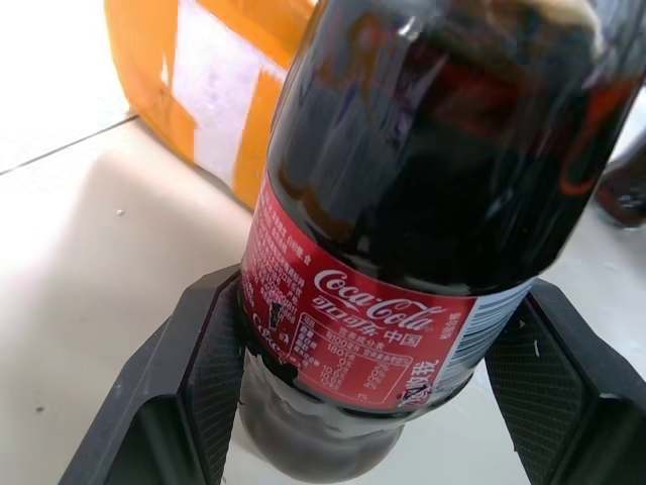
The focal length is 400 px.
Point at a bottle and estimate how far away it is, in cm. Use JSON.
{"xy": [398, 270], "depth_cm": 5.4}
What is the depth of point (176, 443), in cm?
6.0
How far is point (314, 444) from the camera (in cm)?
8.2
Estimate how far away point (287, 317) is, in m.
0.064
